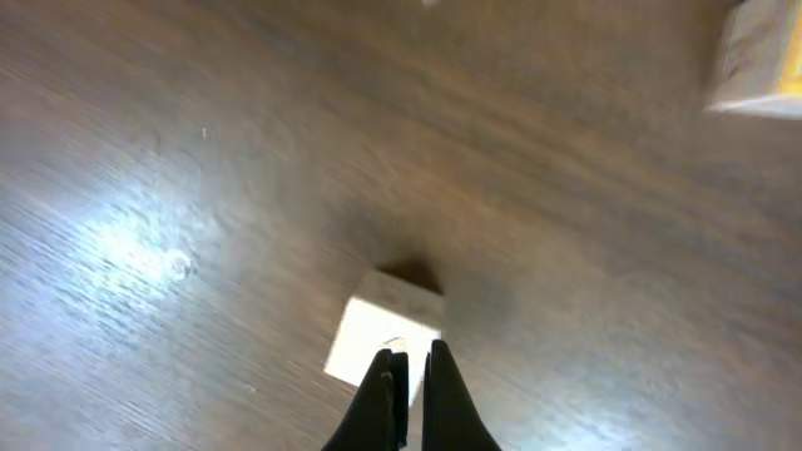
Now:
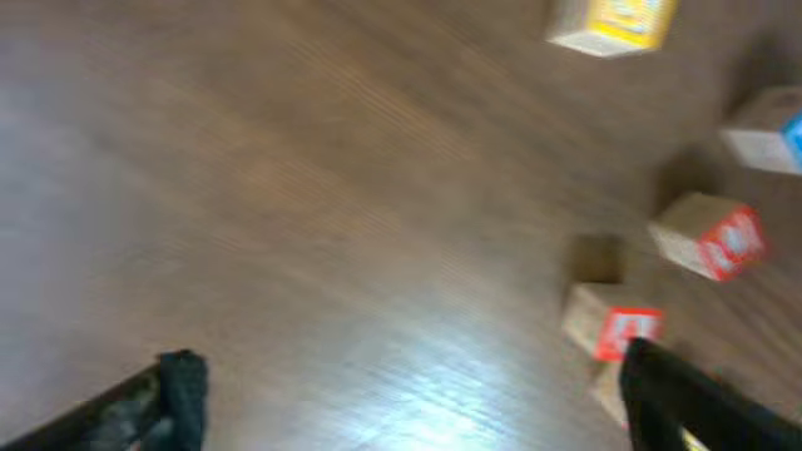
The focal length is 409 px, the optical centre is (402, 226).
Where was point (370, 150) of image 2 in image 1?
[456, 265]
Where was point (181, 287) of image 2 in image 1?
[259, 410]
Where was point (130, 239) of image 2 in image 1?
[213, 359]
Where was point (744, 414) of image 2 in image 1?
on the gripper
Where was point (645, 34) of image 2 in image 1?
out of view
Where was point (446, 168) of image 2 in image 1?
[558, 283]
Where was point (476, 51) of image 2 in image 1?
[592, 134]
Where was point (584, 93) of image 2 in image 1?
[774, 170]
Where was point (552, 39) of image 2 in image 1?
[709, 103]
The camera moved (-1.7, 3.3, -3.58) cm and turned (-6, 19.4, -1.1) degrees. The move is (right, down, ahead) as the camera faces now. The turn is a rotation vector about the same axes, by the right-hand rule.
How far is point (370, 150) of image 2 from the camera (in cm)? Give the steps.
Same point in image 1: (456, 265)
Lens distortion: small
Corrected for the turn = (456, 265) rotated by (6, -19.4, 1.1) degrees = (316, 222)
Parallax in y = 222 - 150 = 72 px
Pixels from centre = 222 - 226 = -4 px
Depth = (focal length * move down - pixels from centre * move ahead) / parallax = (409 * 3.3 - (-4) * (-3.58)) / 72 = (1349.7 - 14.32) / 72 = 1335.38 / 72 = 18.5 cm
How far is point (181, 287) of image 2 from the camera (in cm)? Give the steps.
Same point in image 1: (259, 410)
Lens distortion: small
Corrected for the turn = (259, 410) rotated by (6, -19.4, 1.1) degrees = (83, 387)
Parallax in y = 387 - 287 = 100 px
Pixels from centre = 387 - 226 = 161 px
Depth = (focal length * move down - pixels from centre * move ahead) / parallax = (409 * 3.3 - 161 * (-3.58)) / 100 = (1349.7 - (-576.38)) / 100 = 1926.08 / 100 = 19.3 cm
